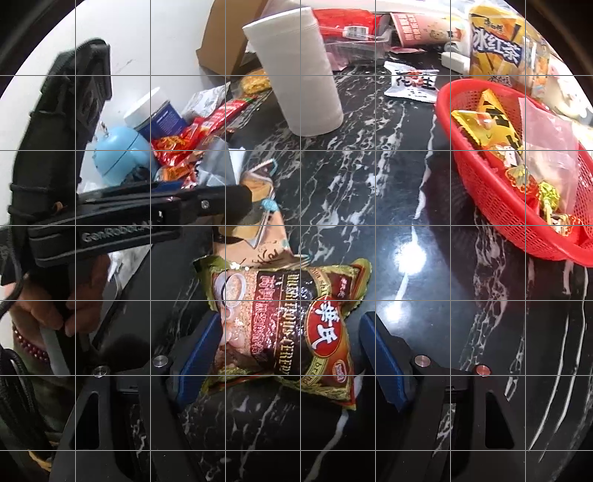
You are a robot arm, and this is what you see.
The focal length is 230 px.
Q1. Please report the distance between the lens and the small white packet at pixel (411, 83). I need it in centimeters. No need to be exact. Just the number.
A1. 19

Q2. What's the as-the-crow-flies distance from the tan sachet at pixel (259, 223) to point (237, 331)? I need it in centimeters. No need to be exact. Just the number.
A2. 8

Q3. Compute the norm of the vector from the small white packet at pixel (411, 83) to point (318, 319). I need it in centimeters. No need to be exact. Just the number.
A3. 28

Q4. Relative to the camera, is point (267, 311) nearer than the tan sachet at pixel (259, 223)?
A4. Yes.

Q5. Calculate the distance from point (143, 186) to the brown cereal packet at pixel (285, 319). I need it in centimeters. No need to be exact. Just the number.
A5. 15

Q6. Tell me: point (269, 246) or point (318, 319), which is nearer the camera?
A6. point (318, 319)

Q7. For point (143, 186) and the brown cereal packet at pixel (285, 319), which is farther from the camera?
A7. point (143, 186)

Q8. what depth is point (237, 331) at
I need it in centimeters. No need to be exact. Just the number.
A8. 10

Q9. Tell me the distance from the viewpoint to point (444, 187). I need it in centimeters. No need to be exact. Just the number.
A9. 14

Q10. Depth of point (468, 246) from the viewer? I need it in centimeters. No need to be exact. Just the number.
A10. 12

